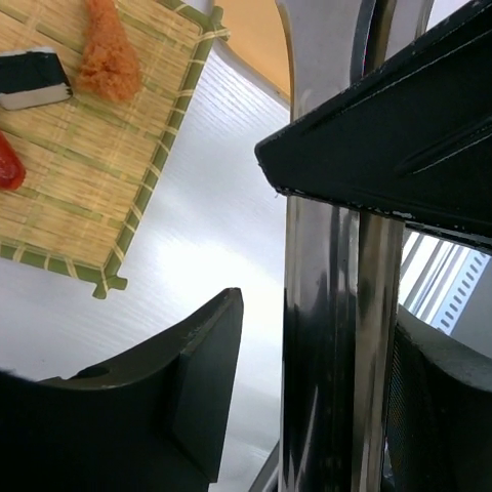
Tell me the sideways distance I'd have to cover to line up with the food located at x=111, y=74.

12.1 cm left

20 cm forward along the gripper axis — would that still leave it short of the food located at x=111, y=74? (yes/no)

No

